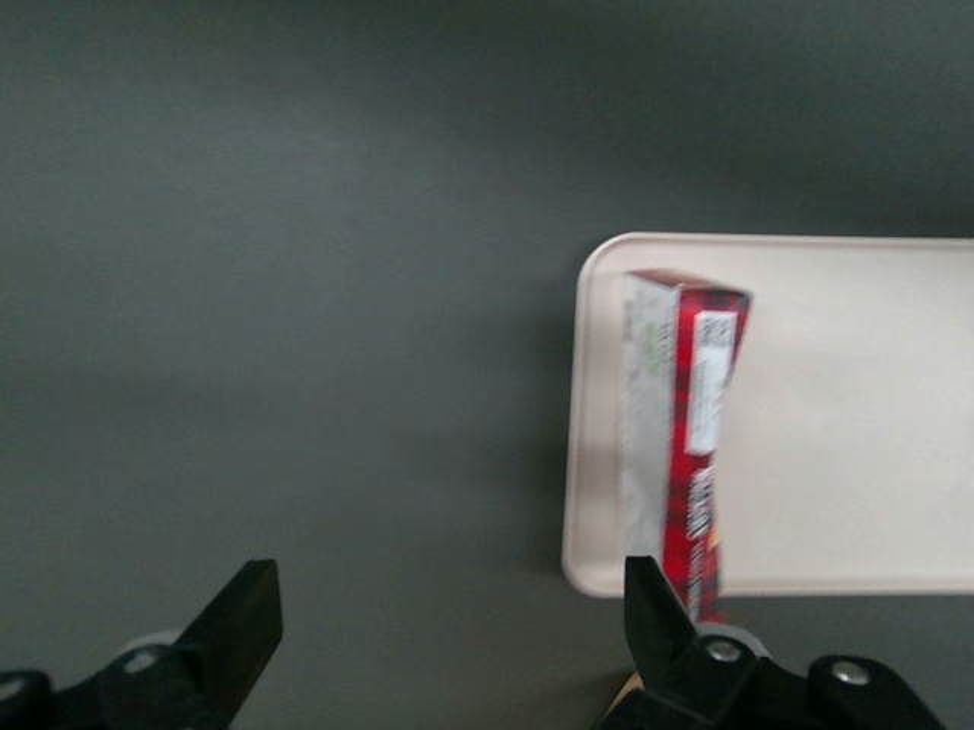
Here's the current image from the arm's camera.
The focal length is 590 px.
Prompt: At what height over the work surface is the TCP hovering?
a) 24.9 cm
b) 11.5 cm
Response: a) 24.9 cm

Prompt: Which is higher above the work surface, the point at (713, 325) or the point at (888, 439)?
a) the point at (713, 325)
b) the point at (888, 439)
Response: a) the point at (713, 325)

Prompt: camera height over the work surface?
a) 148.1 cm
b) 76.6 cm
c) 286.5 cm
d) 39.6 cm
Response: d) 39.6 cm

